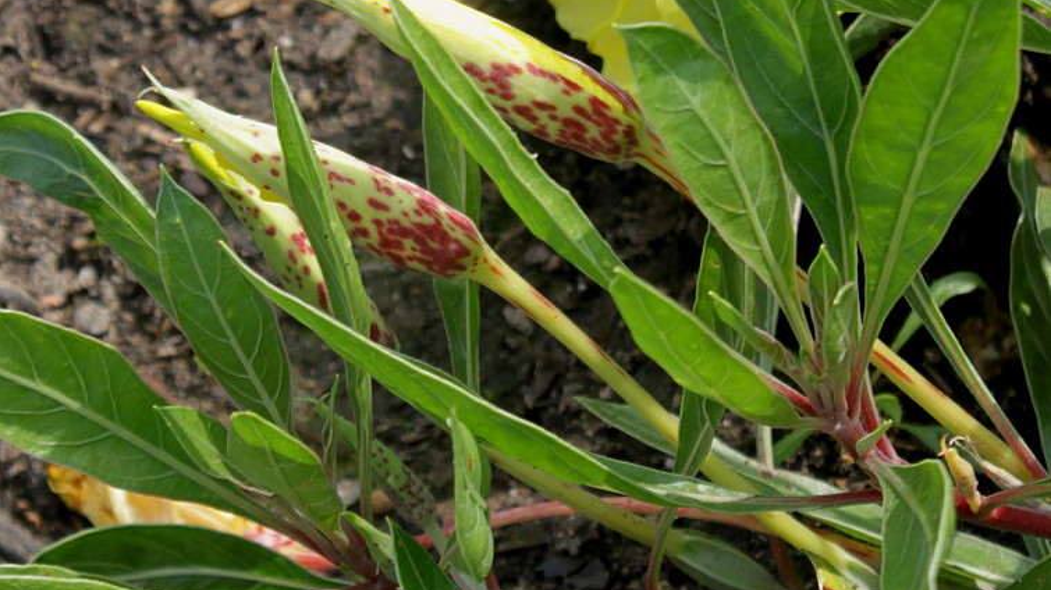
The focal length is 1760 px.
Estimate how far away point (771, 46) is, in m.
0.251
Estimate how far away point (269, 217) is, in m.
0.287
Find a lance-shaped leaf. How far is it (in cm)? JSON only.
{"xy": [507, 425], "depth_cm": 24.3}
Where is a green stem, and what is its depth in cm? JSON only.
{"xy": [639, 404], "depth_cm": 28.0}
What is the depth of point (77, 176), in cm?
30.1
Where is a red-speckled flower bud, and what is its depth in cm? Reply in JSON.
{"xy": [493, 64], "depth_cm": 26.2}
